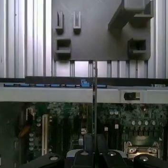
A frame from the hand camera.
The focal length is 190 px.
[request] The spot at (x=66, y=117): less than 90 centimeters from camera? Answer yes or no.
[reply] yes
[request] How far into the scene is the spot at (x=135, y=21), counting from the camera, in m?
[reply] 0.381 meters
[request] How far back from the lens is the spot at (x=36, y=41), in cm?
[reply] 39.1 centimeters
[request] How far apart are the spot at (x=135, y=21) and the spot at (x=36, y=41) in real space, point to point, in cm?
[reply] 20.9 centimeters
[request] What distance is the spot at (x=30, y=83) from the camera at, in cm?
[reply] 38.0 centimeters
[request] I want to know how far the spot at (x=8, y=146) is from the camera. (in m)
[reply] 0.288 meters
